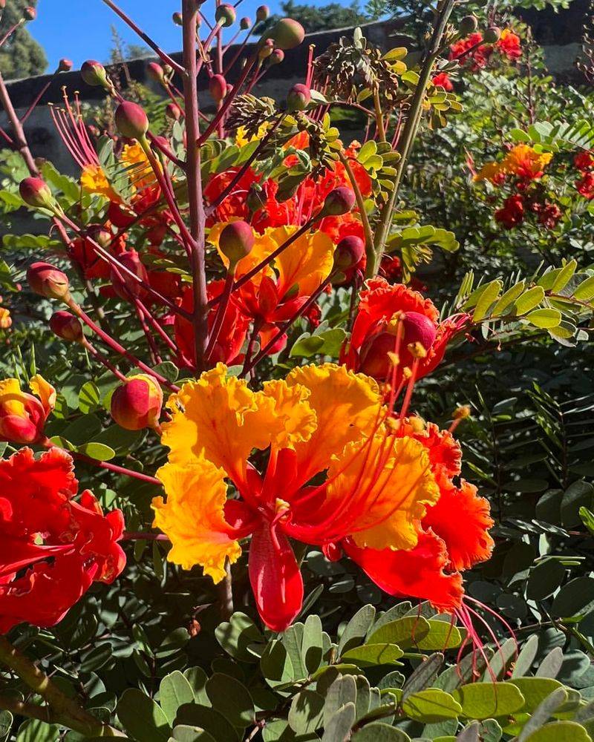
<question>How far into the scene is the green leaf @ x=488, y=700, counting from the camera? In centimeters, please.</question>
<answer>approximately 17 cm</answer>
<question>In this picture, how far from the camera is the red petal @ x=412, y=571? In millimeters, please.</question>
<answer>approximately 182 mm</answer>
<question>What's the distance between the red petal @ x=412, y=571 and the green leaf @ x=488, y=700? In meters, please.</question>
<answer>approximately 0.03 m</answer>
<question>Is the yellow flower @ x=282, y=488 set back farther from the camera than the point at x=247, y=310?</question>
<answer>no</answer>
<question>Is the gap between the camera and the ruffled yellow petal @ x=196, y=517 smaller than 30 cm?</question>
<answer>yes</answer>
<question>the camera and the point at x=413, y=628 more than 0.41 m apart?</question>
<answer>no</answer>
